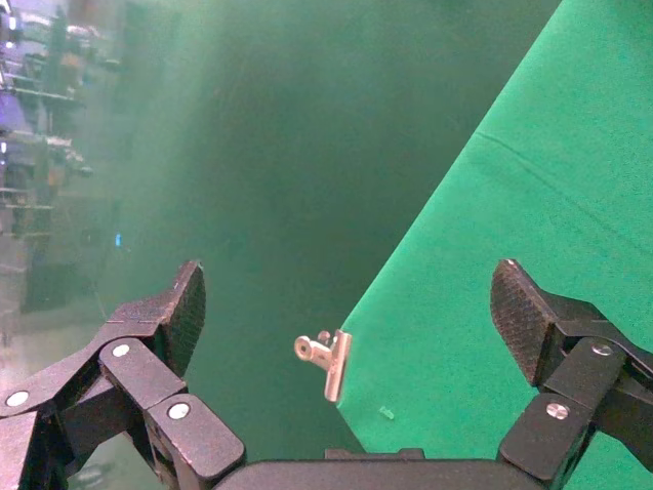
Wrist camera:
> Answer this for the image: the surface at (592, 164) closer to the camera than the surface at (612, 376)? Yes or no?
No
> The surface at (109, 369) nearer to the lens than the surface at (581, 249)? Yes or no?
Yes
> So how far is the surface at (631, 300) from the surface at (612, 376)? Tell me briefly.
I get 21.2 cm.
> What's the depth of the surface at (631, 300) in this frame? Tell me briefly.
26.6 cm or so.
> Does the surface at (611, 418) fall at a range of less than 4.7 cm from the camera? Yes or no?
No
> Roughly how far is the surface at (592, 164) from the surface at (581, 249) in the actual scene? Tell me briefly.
Close to 5.3 cm.
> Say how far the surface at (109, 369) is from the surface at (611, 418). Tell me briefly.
Roughly 11.3 cm.
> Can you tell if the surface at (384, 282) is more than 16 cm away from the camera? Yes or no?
Yes
